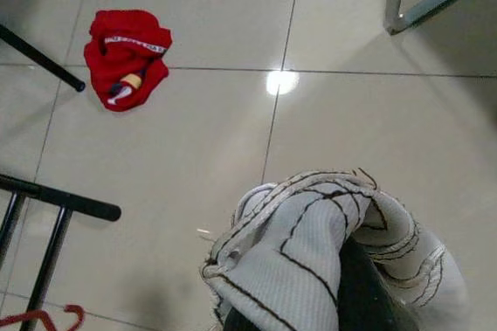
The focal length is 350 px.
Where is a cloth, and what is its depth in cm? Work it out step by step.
Pixel: (128, 44)
Edges: (86, 60), (162, 60)
Size in pixels = 162 - 86 = 76 px
Actual size ~ 16.8 cm
Depth = focal length * actual size / size in pixels = 350 * 16.8 / 76 = 77.4 cm
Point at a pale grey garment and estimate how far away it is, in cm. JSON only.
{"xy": [272, 268], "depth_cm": 5.9}
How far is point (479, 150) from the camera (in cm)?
60.8
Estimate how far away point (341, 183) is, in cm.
7.8
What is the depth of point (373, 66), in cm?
67.0
